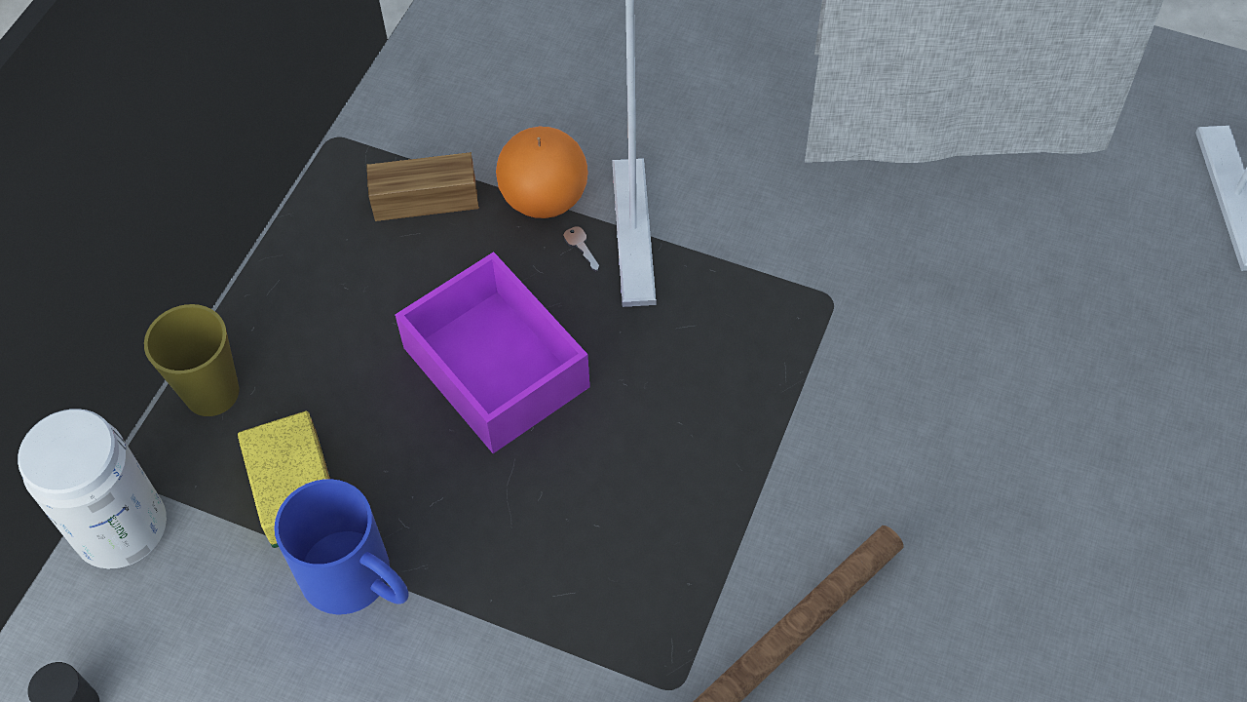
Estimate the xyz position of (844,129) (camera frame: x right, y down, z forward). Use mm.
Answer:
(185, -186, 1266)

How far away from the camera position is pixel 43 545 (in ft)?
5.405

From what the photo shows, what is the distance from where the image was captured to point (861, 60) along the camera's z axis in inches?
47.12

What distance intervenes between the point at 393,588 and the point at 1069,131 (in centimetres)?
67.5

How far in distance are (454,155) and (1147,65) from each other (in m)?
0.686

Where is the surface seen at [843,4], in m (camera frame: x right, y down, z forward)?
(0.166, -0.262, 1.143)

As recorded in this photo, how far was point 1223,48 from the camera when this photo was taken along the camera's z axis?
149.9cm

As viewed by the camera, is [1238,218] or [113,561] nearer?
[113,561]

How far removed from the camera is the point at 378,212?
1.391m

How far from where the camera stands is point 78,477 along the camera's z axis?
111.3 cm

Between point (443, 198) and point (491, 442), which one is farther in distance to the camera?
point (443, 198)

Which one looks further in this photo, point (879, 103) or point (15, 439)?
point (15, 439)

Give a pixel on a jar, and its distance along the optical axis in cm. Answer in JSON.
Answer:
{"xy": [92, 487], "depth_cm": 111.8}

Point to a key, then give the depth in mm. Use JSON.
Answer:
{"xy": [580, 244], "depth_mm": 1382}

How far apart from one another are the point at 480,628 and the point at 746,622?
0.210 m

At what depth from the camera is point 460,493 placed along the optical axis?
1.255 meters

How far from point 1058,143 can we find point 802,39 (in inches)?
12.70

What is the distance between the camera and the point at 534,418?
50.36 inches

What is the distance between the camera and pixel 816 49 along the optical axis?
3.961ft
